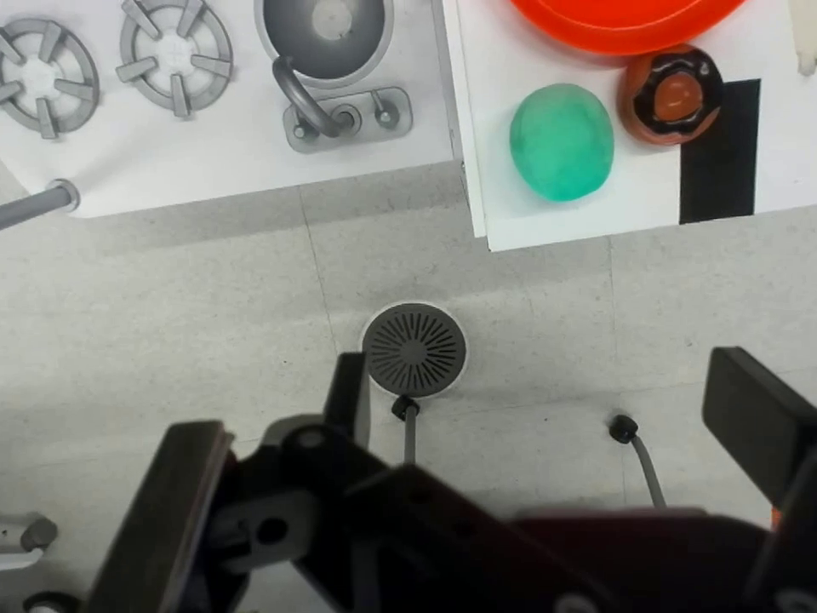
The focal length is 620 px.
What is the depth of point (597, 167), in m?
0.362
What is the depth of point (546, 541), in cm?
8.5
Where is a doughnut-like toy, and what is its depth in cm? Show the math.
Pixel: (671, 94)
Endpoints: (658, 52), (683, 142)
Apparent span = √((683 - 658)² + (142 - 52)²) = 93 px
Real span ≈ 5.5 cm
Distance from the camera = focal length × real span / apparent span = 620 × 5.5 / 93 = 36.7 cm
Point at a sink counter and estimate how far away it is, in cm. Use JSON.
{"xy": [182, 161], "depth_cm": 78.5}
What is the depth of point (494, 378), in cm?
137.8
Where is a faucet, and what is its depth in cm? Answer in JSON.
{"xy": [304, 98], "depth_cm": 60.7}
